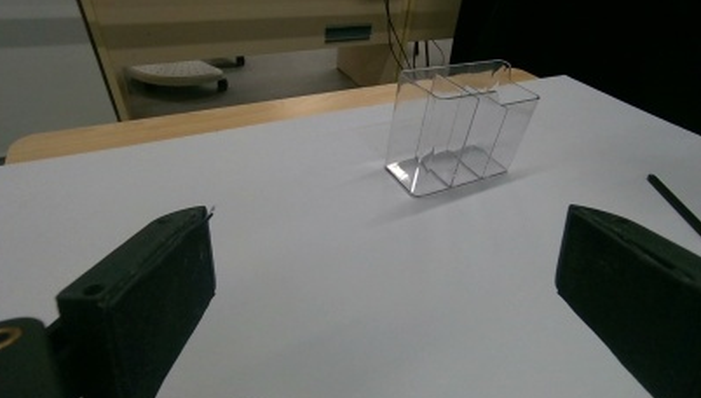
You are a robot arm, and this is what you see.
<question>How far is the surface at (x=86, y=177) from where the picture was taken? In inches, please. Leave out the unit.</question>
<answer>13.2</answer>
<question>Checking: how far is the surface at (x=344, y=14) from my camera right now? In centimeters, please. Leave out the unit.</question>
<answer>150.0</answer>
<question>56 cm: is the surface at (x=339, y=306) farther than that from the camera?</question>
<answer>No.</answer>
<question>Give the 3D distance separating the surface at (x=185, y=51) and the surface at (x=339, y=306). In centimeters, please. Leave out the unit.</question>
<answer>133.8</answer>
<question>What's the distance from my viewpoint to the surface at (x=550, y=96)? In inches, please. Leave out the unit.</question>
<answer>23.0</answer>
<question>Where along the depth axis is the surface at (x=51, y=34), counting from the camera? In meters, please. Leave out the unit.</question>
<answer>1.068</answer>
